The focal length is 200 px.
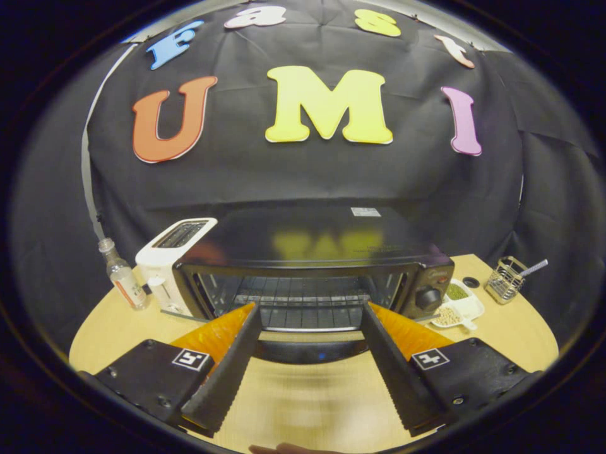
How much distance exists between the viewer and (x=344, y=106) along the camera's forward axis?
0.458 metres

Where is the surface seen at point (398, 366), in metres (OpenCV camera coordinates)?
(0.044, 0.075, 0.064)

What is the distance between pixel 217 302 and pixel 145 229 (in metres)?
0.511

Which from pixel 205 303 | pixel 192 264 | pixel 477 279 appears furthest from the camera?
pixel 477 279

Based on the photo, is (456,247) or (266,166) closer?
(266,166)

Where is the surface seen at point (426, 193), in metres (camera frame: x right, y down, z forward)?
(0.385, -0.122, 0.545)

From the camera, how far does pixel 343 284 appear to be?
38.3cm

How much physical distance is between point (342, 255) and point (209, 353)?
0.174m

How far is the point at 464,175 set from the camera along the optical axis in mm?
514

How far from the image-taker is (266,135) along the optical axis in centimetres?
48.0

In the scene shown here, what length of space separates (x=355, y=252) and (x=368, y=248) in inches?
0.83

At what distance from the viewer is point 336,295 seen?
352 mm

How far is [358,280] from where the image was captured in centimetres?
38.7

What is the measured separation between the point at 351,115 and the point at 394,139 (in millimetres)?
145

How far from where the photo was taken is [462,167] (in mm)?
503

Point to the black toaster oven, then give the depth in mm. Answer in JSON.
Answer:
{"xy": [307, 264], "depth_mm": 203}

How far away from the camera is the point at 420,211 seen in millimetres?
568

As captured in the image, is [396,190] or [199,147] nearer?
[199,147]
